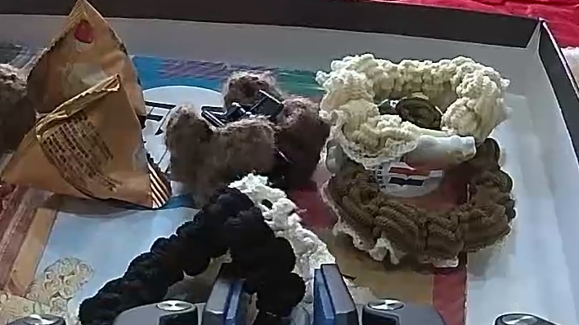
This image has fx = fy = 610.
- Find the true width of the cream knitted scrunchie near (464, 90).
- 65 millimetres
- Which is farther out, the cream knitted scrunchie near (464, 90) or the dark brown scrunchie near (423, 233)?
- the cream knitted scrunchie
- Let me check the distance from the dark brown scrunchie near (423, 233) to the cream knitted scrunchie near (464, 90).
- 58 millimetres
